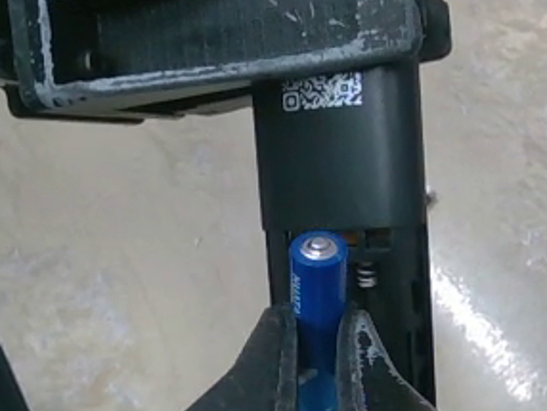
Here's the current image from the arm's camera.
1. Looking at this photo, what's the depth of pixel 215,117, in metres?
0.522
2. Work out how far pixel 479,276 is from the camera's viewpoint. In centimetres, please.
40.2
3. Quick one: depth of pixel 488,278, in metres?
0.400
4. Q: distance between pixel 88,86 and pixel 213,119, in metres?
0.362
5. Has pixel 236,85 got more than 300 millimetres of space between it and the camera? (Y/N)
N
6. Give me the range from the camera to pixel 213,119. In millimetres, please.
523
